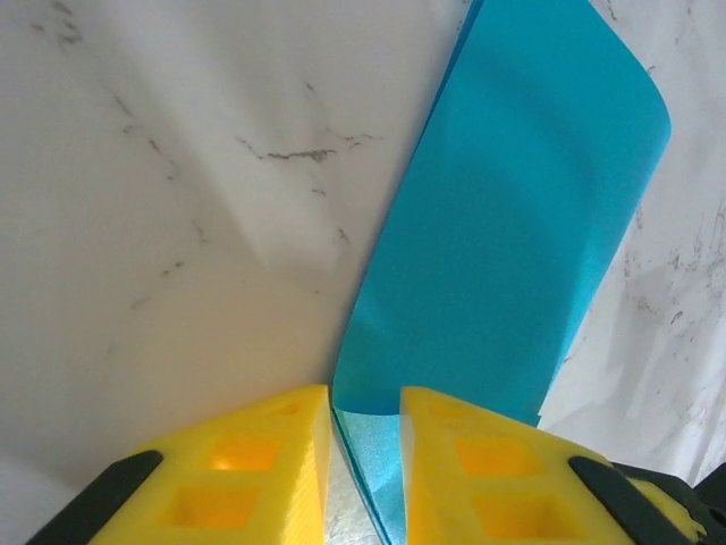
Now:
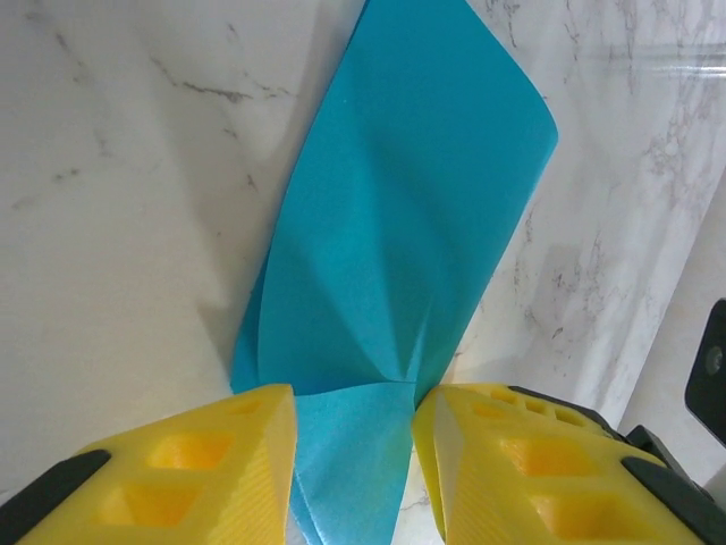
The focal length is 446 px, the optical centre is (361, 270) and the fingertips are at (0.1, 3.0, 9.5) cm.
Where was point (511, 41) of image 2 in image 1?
[610, 14]
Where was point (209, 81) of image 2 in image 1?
[292, 146]
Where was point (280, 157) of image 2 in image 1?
[370, 203]
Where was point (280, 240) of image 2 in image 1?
[372, 280]
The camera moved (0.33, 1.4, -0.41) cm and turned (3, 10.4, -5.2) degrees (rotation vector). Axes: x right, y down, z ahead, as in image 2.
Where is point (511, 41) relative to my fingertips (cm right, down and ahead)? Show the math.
In image 1: (610, 14)
Lens distortion: small
Corrected for the turn = (610, 14) rotated by (-3, -10.4, 5.2) degrees = (526, 81)
Shift in y = 81 - 41 = 40 px
Pixels from centre = 81 - 270 = -189 px
Depth = (focal length * move down - pixels from centre * move ahead) / shift = (446 * 1.4 - (-189) * (-0.41)) / 40 = (624.4 - 77.49) / 40 = 546.91 / 40 = 13.7 cm
Right of the camera = (x - centre x) * depth / focal length = (511 - 361) * 13.7 / 446 = 4.6 cm
Down from the camera = (y - centre y) * depth / focal length = (41 - 270) * 13.7 / 446 = -7.0 cm
Offset = (right, down, depth) - fingertips = (4.6, -7.0, 13.7) - (0.1, 3.0, 9.5) = (4.5, -10.0, 4.2) cm
Between the fingers? no
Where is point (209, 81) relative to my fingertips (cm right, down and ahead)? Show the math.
In image 1: (292, 146)
Lens distortion: small
Corrected for the turn = (292, 146) rotated by (-3, -10.4, 5.2) degrees = (219, 156)
Shift in y = 156 - 81 = 75 px
Pixels from centre = 156 - 270 = -114 px
Depth = (focal length * move down - pixels from centre * move ahead) / shift = (446 * 1.4 - (-114) * (-0.41)) / 75 = (624.4 - 46.74) / 75 = 577.66 / 75 = 7.7 cm
Right of the camera = (x - centre x) * depth / focal length = (209 - 361) * 7.7 / 446 = -2.6 cm
Down from the camera = (y - centre y) * depth / focal length = (81 - 270) * 7.7 / 446 = -3.3 cm
Offset = (right, down, depth) - fingertips = (-2.6, -3.3, 7.7) - (0.1, 3.0, 9.5) = (-2.7, -6.3, -1.8) cm
Between the fingers? no
